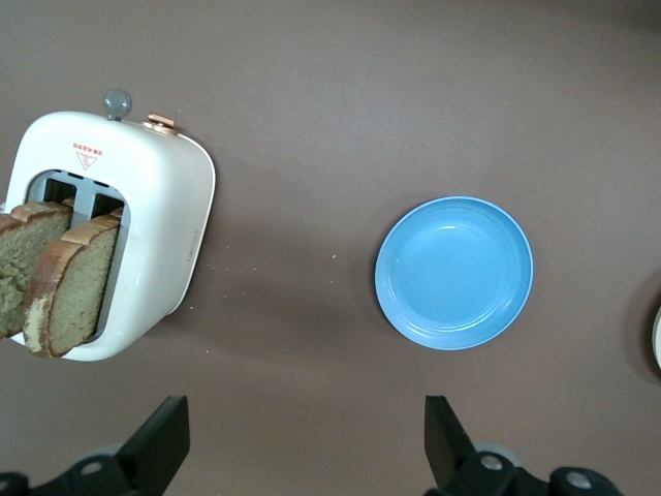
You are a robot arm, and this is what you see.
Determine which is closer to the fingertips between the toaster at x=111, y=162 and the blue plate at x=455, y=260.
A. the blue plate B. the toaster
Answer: B.
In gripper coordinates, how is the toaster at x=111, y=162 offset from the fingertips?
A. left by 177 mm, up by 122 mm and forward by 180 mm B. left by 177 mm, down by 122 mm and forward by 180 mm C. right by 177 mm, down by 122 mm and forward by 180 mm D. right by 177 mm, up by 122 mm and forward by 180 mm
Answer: A.
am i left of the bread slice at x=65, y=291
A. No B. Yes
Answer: A.
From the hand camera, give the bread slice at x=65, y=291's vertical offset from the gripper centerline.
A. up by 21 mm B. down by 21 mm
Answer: A.
